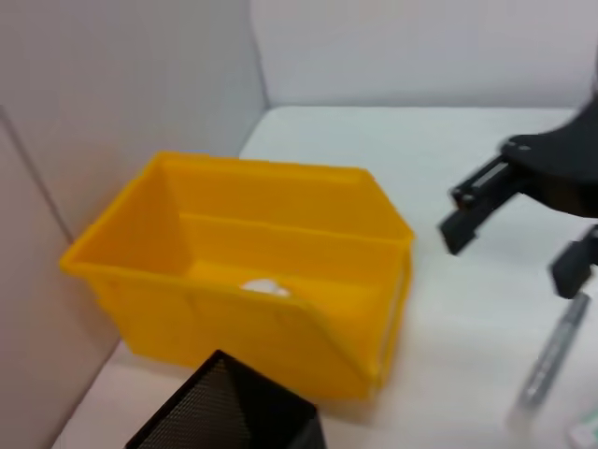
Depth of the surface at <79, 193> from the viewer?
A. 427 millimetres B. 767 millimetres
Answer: A. 427 millimetres
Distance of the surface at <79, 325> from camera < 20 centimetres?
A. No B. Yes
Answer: A. No
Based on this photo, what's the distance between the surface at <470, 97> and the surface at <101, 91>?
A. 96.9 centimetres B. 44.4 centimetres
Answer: B. 44.4 centimetres
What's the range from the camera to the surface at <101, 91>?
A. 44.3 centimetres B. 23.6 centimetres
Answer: A. 44.3 centimetres
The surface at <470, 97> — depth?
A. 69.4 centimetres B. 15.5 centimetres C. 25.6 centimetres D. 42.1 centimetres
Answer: A. 69.4 centimetres
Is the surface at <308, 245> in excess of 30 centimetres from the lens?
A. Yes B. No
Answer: A. Yes
